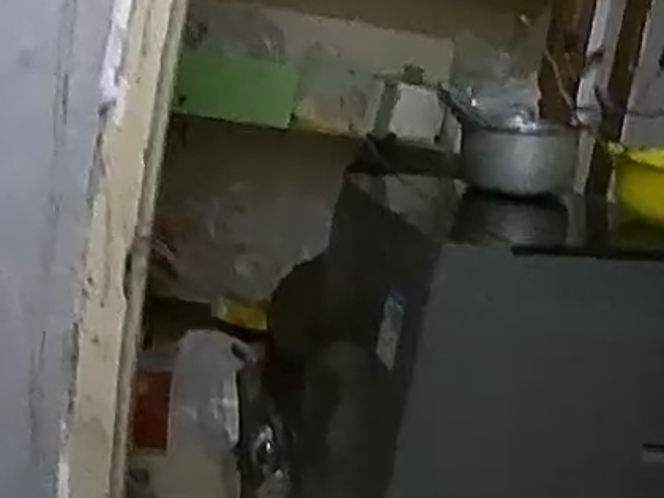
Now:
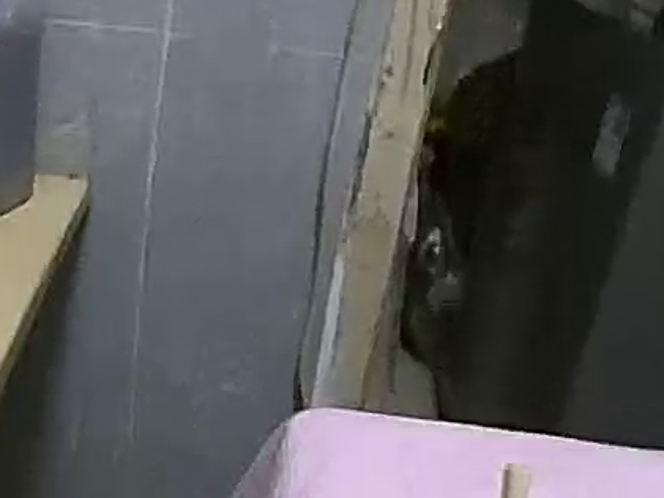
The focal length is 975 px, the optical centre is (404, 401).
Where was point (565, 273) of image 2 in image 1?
[361, 466]
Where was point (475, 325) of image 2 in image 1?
out of view
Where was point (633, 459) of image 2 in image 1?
out of view
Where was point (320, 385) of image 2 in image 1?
out of view
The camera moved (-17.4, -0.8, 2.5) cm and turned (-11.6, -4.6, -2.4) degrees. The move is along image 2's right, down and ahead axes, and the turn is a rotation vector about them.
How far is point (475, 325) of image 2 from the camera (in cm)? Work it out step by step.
Match in image 1: out of view, so can't triangulate
Depth by eye ≈ 171.9 cm
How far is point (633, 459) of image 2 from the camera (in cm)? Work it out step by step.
Match in image 1: out of view, so can't triangulate
Depth by eye ≈ 53.3 cm
